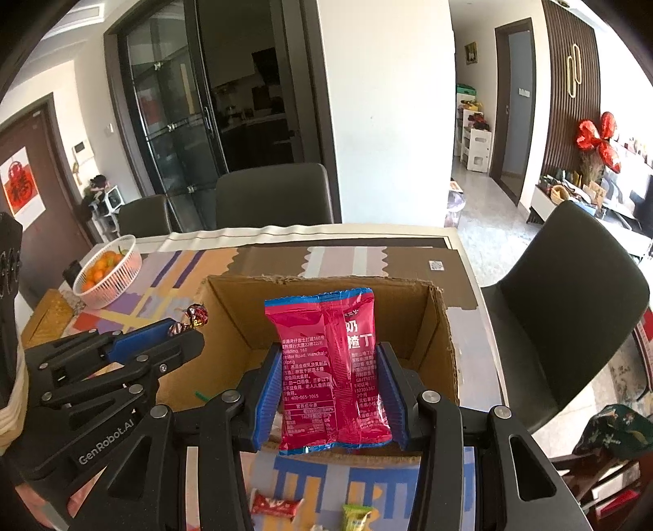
the pink snack bag at [335, 367] depth estimate: 0.108 meters
the box at [245, 310]-the spot at pixel [438, 406] closer to camera: The spot at pixel [438, 406]
the pink snack bag at [335, 367] / the box at [245, 310] distance: 0.198 meters
the spot at pixel [141, 164] depth (from camera): 1.383 meters
